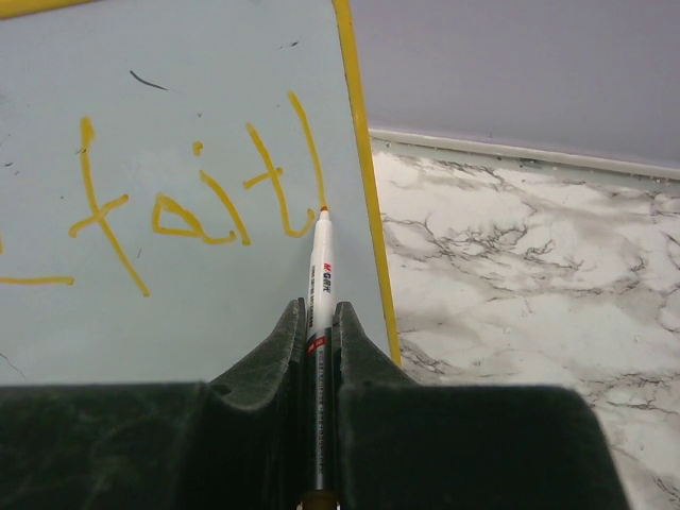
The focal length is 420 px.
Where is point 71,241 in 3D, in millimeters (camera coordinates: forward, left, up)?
(174, 115, 7)

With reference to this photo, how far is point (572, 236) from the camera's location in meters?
0.387

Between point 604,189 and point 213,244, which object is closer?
point 213,244

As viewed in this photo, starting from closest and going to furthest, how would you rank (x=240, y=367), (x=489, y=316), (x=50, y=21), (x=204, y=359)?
(x=240, y=367)
(x=50, y=21)
(x=204, y=359)
(x=489, y=316)

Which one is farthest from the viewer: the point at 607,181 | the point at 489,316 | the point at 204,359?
the point at 607,181

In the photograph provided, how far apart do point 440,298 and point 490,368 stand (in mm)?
70

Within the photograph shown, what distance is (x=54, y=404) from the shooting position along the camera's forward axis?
0.109 feet

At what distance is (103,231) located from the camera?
0.174 m

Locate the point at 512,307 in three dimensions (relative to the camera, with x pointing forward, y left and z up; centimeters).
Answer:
(35.3, -14.4, -4.2)

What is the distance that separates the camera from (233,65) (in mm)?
150

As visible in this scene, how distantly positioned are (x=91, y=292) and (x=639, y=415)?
1.199ft

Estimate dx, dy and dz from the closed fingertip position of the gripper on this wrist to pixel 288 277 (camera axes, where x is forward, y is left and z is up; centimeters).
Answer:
(4.9, 2.0, 1.0)

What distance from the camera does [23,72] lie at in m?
0.141

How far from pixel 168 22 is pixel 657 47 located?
396 mm

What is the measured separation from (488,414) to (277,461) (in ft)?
0.144

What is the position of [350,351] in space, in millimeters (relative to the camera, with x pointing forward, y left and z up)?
(97, -2, -22)

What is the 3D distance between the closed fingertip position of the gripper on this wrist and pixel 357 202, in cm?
5.7

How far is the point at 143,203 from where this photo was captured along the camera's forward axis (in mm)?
170

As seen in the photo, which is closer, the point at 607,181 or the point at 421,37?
the point at 421,37

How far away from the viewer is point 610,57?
1.188 feet

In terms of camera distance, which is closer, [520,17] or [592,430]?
[592,430]

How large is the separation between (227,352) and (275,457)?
16.2 centimetres

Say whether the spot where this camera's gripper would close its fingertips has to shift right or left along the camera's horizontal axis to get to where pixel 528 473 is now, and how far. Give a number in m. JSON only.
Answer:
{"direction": "right", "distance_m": 0.019}

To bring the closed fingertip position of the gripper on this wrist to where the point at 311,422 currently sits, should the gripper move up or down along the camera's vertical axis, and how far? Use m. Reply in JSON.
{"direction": "down", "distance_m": 0.018}

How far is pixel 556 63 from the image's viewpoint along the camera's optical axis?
0.378 meters

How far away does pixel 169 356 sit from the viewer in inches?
8.45

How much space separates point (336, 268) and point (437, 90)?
0.313m
